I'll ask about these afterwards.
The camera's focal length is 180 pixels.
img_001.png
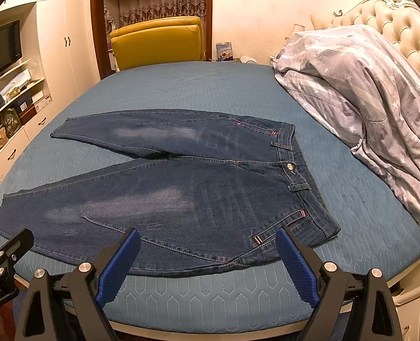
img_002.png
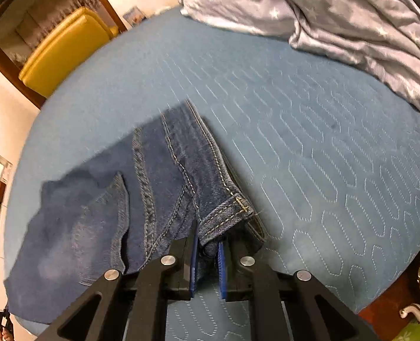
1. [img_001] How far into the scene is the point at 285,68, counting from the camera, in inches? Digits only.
37.2
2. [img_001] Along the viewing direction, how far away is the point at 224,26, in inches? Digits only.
69.7
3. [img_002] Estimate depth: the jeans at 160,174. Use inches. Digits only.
7.4
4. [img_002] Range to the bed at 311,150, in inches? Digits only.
7.6
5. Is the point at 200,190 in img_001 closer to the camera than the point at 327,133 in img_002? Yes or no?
No.
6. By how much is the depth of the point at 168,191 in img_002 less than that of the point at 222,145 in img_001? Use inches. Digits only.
9.9
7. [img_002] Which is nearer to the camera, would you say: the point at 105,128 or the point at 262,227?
point at 262,227
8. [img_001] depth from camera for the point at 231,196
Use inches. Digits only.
12.7
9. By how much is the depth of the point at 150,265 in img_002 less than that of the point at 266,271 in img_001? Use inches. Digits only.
7.4
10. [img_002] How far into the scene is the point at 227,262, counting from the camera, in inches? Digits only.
3.0
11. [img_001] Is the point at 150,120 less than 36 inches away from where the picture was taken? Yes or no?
Yes.
